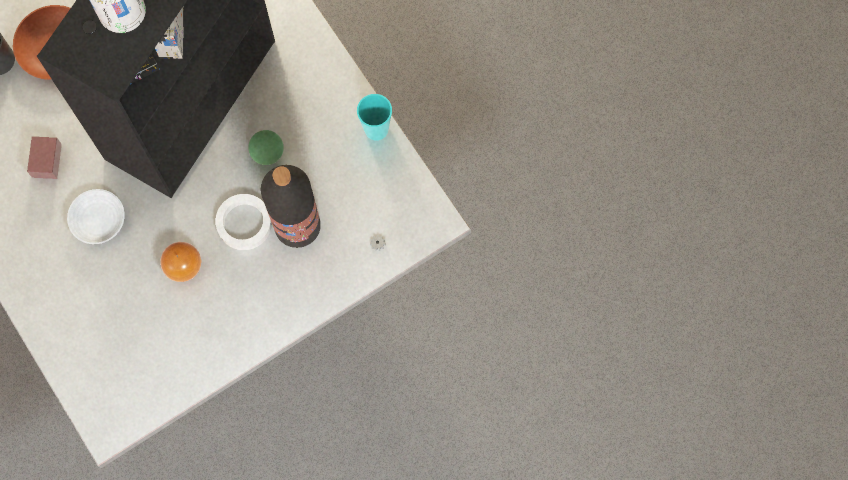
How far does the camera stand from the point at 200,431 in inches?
136.18

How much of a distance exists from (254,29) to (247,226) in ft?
1.289

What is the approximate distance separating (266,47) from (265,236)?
0.385 m

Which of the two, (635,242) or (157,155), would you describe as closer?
(157,155)

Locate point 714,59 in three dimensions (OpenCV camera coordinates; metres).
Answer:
(0.689, -0.428, 3.684)

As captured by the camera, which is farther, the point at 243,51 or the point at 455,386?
the point at 455,386

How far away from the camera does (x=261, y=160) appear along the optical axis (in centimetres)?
292.0

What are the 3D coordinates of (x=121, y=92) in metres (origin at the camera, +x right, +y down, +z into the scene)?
(-0.477, -0.233, 2.452)

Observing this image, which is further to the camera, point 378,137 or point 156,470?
point 156,470

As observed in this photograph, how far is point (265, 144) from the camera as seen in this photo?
2.908m

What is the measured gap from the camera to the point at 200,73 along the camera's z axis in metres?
2.827

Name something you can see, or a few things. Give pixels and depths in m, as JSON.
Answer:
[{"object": "block", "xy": [44, 157], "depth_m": 2.933}, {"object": "ball", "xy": [266, 147], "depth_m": 2.908}]

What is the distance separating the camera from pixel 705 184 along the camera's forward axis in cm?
360.1

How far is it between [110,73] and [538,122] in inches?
55.53

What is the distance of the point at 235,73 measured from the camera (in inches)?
118.53

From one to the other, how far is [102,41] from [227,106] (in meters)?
0.538

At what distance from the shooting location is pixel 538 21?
12.184ft

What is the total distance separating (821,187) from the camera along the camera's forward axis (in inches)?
141.61
